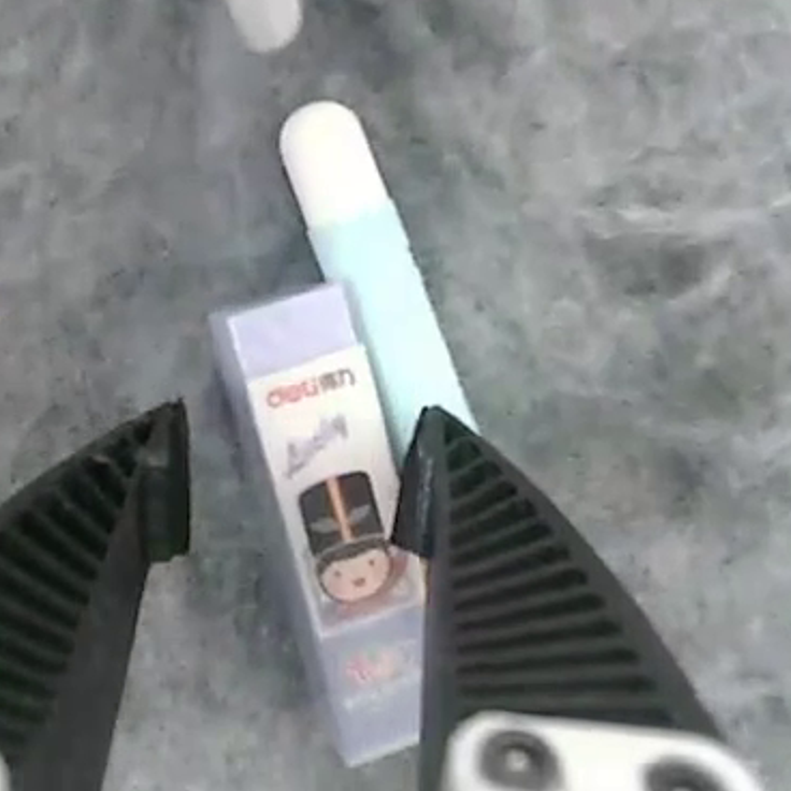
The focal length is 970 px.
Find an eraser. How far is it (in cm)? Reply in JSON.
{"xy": [327, 551], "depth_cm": 12.7}
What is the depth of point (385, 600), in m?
0.129
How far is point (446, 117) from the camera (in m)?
0.135
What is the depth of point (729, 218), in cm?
14.0
